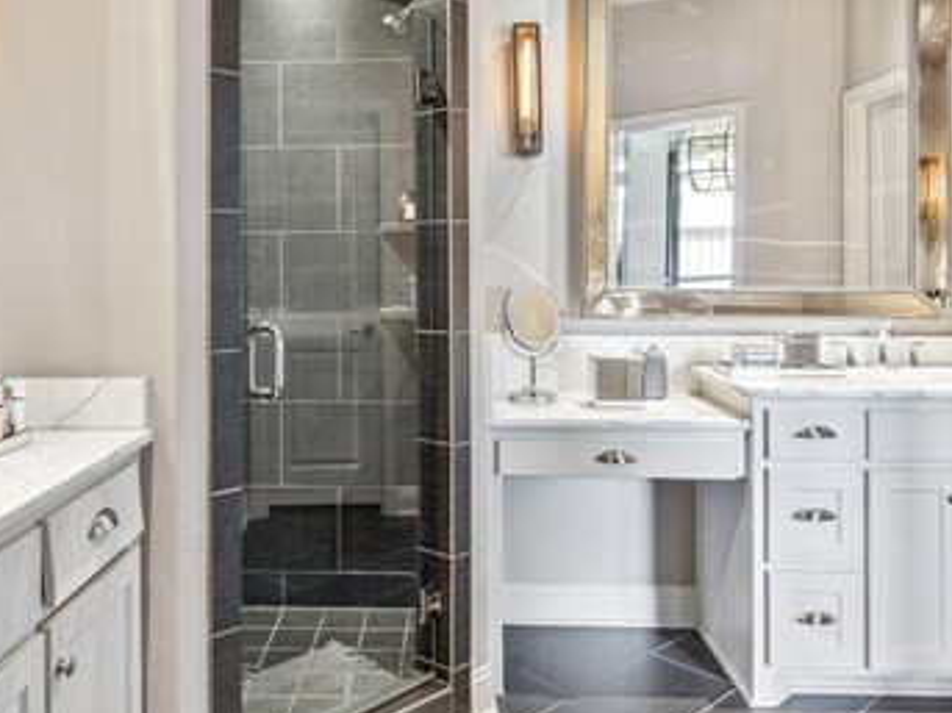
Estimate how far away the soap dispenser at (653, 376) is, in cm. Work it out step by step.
Endpoints: (653, 344), (654, 401)
Actual span ≈ 19.0 cm
Span in pixels = √((654 − 653)² + (401 − 344)²) = 57 px
Focal length ≈ 930 px
Depth = focal length × actual span / span in pixels = 930 × 19.0 / 57 = 310.0 cm
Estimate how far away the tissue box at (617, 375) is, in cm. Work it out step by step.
Endpoints: (591, 378), (643, 378)
Actual span ≈ 16.9 cm
Span in pixels = 643 − 591 = 52 px
Depth = focal length × actual span / span in pixels = 930 × 16.9 / 52 = 302.2 cm
